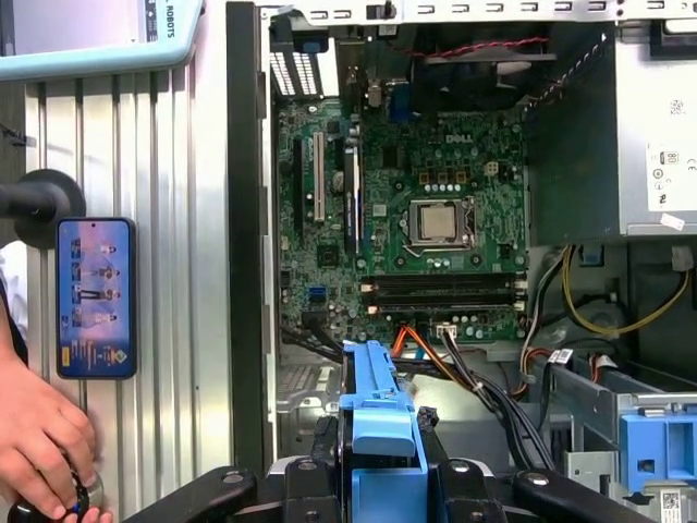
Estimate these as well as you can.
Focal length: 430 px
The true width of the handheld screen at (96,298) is eight centimetres.
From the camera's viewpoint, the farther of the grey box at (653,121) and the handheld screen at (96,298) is the handheld screen.
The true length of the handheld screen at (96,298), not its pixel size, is sixteen centimetres.
